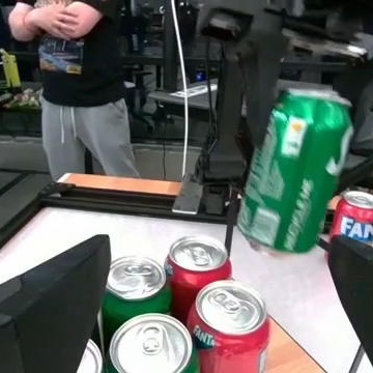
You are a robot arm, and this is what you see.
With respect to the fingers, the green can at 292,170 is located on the right.
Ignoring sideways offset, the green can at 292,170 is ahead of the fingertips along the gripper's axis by 12.9 centimeters.
